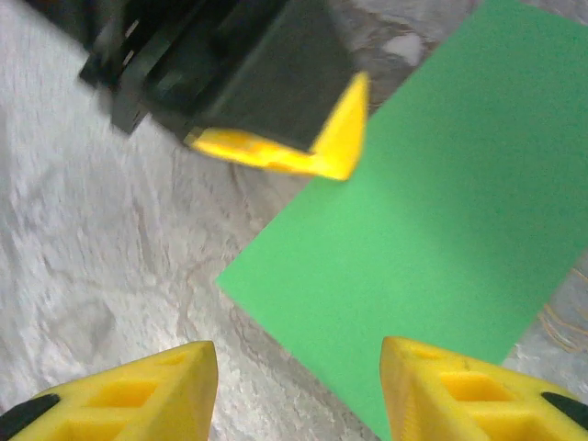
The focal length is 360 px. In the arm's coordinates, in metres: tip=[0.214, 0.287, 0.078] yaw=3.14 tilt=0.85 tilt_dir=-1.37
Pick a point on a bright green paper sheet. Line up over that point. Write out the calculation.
Bright green paper sheet: at (454, 231)
Going straight down, the gripper lands at: (325, 359)
Error right in the image ≈ 0.054 m
Error up in the image ≈ 0.047 m
Image right, in the arm's axes = (cos(yaw), sin(yaw)) = (cos(3.14), sin(3.14)) = (-1.000, 0.002)
Image up, in the arm's axes = (-sin(yaw), cos(yaw)) = (-0.002, -1.000)
Move = error right · image right + error up · image up = 0.054 · (-1.000, 0.002) + 0.047 · (-0.002, -1.000) = (-0.054, -0.047) m
Goal = tip + move = (0.214, 0.287) + (-0.054, -0.047) = (0.160, 0.240) m
Length of the move = √((-0.054)² + (-0.047)²) = 0.072 m
Lined up before moving (within 0.02 m)? 0.072 ≥ 0.02, so no
